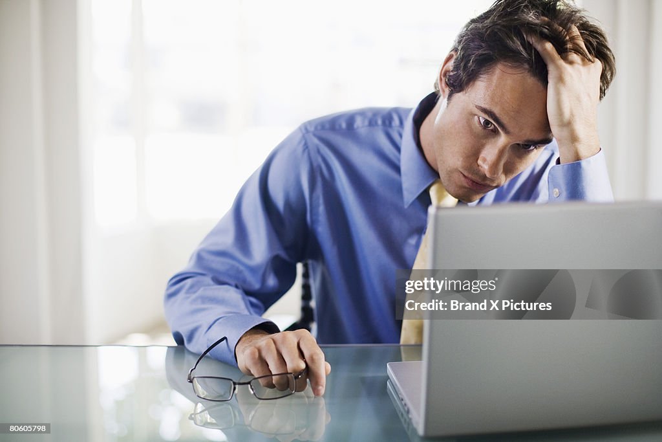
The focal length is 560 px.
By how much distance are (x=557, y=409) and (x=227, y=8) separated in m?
4.07

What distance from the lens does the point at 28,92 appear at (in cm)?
264

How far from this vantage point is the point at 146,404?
792 millimetres

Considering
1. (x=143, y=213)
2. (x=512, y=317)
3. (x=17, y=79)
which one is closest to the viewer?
(x=512, y=317)

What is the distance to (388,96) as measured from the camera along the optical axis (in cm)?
421

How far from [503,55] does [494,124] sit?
0.49 ft

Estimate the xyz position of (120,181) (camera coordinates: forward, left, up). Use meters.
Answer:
(3.69, 1.38, 0.26)

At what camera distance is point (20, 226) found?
272cm

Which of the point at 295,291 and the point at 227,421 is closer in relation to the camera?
the point at 227,421

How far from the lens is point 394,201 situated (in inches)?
57.9

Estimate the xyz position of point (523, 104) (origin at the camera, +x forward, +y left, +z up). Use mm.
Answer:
(1203, -411, 249)

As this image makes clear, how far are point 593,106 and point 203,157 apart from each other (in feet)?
11.1

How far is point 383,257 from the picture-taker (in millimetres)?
1473

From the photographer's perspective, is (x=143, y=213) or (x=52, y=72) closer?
(x=52, y=72)

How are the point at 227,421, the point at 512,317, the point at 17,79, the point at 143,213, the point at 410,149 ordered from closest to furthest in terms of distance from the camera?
the point at 512,317
the point at 227,421
the point at 410,149
the point at 17,79
the point at 143,213

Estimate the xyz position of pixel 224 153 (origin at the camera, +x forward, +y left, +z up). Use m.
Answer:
(4.29, 0.82, 0.51)

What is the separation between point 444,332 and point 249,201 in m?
0.93

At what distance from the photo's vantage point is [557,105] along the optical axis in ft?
3.90

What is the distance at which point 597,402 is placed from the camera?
647mm

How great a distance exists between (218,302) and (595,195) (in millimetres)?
826

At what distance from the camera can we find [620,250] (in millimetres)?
615

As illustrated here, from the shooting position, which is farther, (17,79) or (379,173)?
(17,79)

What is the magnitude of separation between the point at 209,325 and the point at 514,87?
2.62 ft
